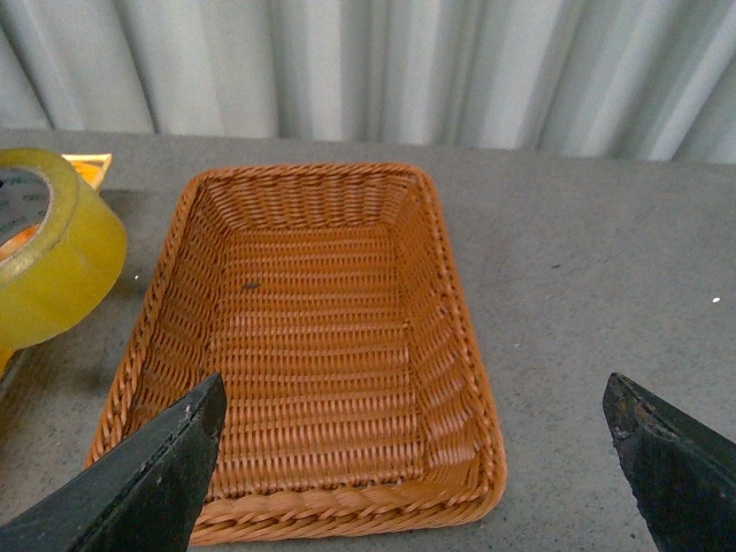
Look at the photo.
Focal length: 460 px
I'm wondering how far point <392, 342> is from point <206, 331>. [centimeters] 15.7
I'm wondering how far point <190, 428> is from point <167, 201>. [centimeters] 50.9
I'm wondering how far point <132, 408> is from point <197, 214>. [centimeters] 20.7
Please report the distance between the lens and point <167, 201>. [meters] 0.532
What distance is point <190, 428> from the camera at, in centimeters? 8.2
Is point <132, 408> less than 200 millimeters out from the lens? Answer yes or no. no
